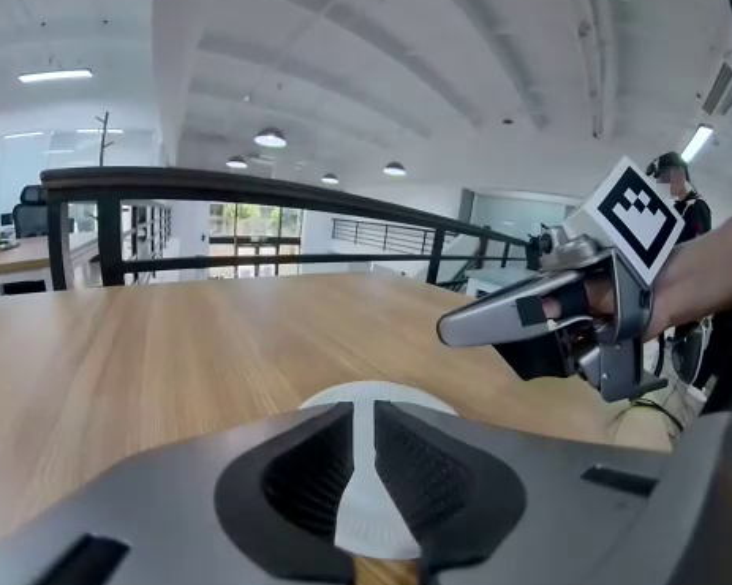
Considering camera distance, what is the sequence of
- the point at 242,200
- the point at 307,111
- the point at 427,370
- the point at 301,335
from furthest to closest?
the point at 307,111
the point at 242,200
the point at 301,335
the point at 427,370

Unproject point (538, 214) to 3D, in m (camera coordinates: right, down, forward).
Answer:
(4.337, -1.941, 5.099)

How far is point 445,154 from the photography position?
5620 mm

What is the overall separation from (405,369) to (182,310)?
365 millimetres

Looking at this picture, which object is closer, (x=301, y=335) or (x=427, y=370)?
(x=427, y=370)

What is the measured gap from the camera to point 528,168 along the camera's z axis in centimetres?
454.9

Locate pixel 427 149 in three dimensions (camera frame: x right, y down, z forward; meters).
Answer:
(1.693, -3.905, 5.826)

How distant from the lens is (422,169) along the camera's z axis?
241.09 inches

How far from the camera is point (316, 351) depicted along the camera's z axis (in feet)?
0.993

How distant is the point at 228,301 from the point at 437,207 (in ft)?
22.084

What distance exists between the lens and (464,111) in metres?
4.171

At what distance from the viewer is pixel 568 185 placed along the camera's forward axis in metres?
4.118

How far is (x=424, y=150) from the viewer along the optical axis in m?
5.882

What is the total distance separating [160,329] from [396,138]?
6.968m

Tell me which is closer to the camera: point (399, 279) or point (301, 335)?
point (301, 335)

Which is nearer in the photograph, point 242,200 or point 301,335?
point 301,335

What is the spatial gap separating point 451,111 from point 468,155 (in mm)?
1317

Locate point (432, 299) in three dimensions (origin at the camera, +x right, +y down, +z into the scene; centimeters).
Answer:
(17.3, 1.9, 61.1)

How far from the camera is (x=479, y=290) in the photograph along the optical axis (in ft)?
3.698

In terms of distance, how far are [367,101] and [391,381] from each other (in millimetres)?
5624

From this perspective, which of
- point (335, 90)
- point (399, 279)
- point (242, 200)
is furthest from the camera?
point (335, 90)

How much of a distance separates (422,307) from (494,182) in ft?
20.202

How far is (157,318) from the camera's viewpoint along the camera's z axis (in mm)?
302
